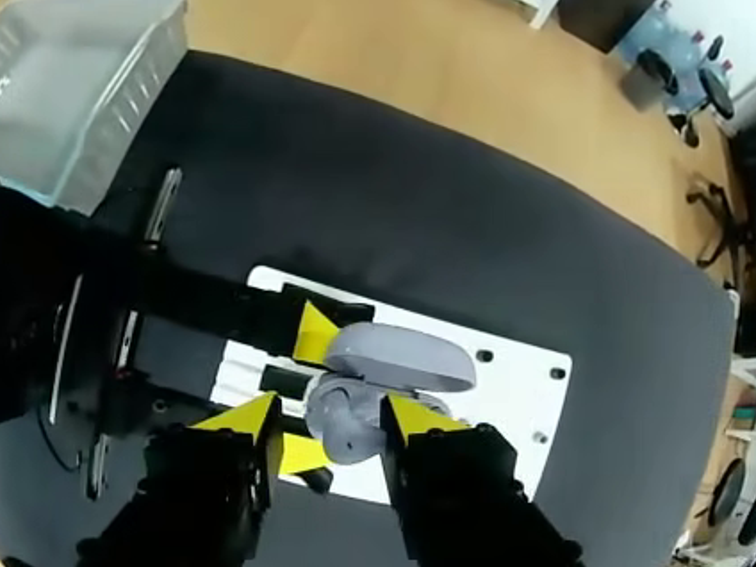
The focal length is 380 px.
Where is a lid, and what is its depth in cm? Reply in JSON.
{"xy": [402, 361], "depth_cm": 10.6}
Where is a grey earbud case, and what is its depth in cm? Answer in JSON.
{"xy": [350, 414], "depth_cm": 11.2}
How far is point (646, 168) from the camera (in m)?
1.303
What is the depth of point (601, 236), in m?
0.338
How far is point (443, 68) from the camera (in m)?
1.281
